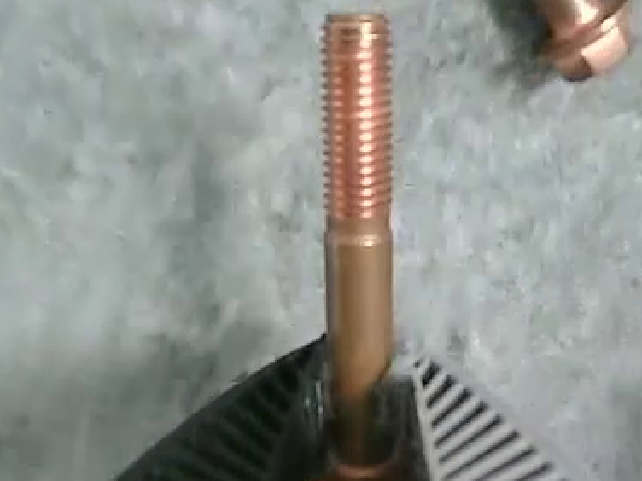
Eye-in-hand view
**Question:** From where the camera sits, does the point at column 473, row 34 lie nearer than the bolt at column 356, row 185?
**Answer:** Nope

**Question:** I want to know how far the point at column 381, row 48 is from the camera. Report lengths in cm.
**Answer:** About 11 cm

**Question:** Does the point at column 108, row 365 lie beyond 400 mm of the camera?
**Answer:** Nope

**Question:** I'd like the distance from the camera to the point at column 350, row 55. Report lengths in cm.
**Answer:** About 11 cm

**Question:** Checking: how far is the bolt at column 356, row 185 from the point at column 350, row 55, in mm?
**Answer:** About 18 mm

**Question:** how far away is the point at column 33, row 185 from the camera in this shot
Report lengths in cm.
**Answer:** About 16 cm

